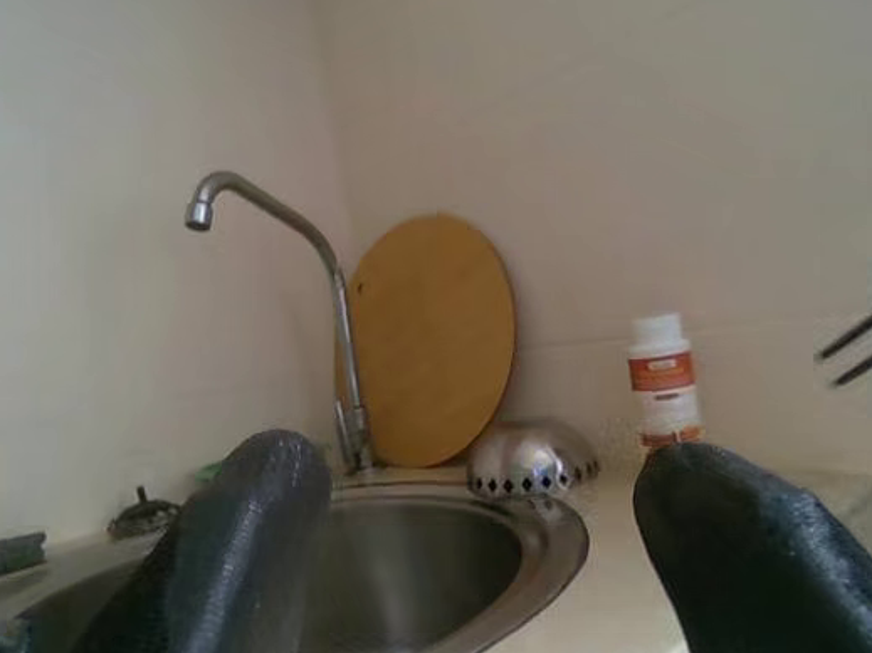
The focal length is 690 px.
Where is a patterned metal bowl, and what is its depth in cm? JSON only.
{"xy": [528, 462], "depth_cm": 58.7}
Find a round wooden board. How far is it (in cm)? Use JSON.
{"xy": [429, 341], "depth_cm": 80.0}
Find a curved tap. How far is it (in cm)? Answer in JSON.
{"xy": [341, 314], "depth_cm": 80.9}
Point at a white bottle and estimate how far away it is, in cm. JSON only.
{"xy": [664, 380], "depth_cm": 52.9}
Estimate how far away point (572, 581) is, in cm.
39.8
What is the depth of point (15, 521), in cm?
64.4
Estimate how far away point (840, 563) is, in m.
0.06
